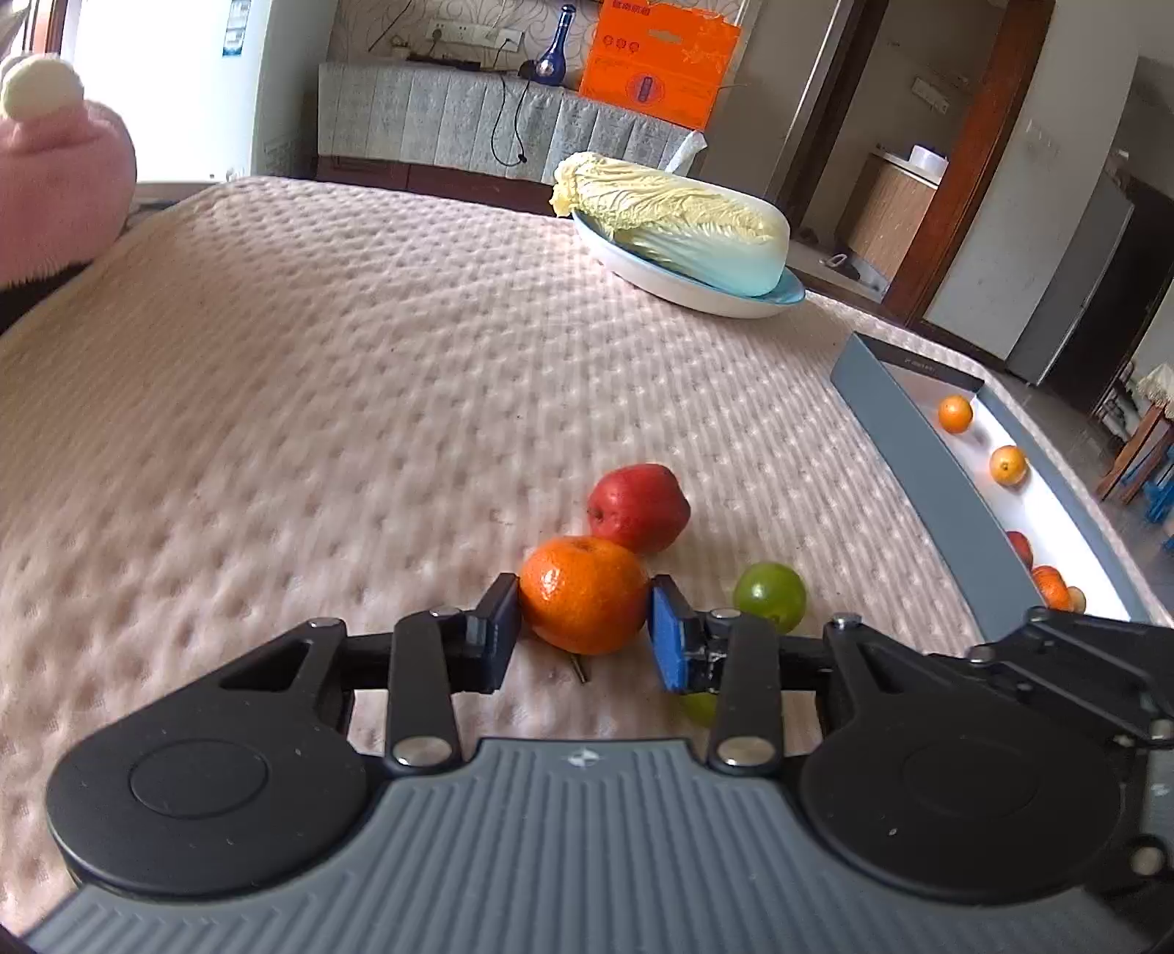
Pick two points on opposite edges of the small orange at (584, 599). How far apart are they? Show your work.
Physical span ≈ 3.2 cm
Opposite edges: (584, 536), (584, 654)
Apparent span = 654 − 536 = 118 px
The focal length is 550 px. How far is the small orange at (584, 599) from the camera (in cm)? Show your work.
Depth = focal length × physical span / apparent span = 550 × 3.2 / 118 = 14.9 cm
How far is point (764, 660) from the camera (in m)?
0.083
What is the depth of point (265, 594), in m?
0.144
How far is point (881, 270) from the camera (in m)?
2.727
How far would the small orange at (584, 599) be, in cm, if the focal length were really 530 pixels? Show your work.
Depth = focal length × physical span / apparent span = 530 × 3.2 / 118 = 14.4 cm
